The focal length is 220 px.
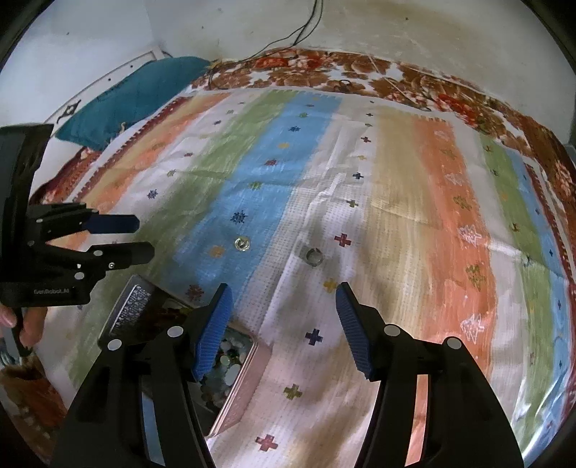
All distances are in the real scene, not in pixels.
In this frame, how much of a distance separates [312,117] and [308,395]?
478 millimetres

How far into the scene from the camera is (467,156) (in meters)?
0.34

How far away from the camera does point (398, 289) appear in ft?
0.69

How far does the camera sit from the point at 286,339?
0.635 ft

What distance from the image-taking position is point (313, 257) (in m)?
0.24

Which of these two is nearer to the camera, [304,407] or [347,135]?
[304,407]

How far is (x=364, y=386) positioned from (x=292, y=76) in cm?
80.0

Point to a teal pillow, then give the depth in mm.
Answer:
(133, 94), 531 mm

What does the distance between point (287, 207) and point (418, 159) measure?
25.8 cm

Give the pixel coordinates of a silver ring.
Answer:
[312,256]

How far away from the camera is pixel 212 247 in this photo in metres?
0.27

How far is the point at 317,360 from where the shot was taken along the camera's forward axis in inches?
6.95

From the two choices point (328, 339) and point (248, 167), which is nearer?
point (328, 339)

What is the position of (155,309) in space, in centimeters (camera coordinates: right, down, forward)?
(-14.8, 8.2, 20.7)

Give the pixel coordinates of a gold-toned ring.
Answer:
[241, 245]

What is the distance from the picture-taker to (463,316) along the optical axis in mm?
180

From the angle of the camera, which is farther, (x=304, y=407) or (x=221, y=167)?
(x=221, y=167)

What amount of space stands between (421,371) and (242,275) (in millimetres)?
205

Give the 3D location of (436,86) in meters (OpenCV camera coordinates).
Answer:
(0.482, -0.484, 0.471)

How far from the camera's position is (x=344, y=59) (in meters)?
0.59

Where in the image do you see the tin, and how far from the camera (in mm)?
[248,367], 130 mm
